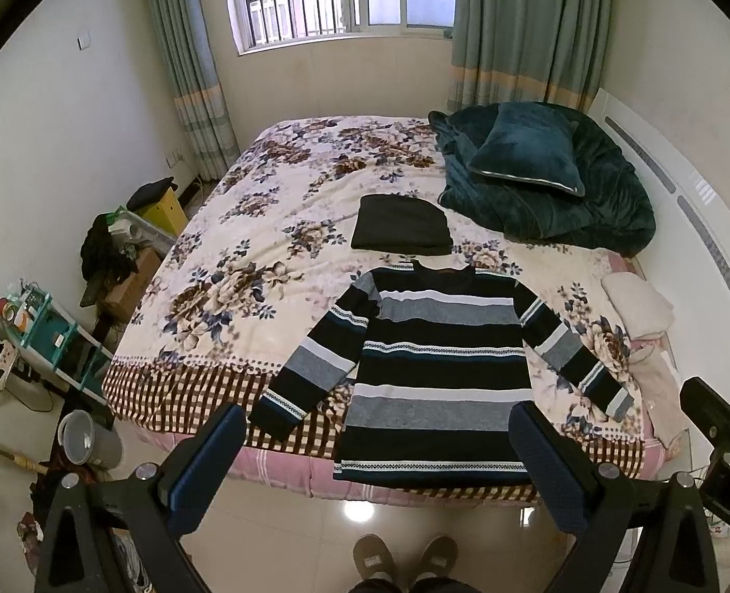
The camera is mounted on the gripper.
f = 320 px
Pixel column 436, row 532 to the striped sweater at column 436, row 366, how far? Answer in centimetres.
Straight line: 69.6 cm.
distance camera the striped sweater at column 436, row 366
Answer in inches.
Somewhere near 28.3 in.
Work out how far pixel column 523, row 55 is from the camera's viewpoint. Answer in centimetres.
About 118.9 cm from the camera.
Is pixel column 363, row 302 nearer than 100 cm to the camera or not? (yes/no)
yes
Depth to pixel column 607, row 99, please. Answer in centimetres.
Roughly 106.4 cm from the viewpoint.
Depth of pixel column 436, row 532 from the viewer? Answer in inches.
The camera is 34.5 in from pixel column 436, row 532.
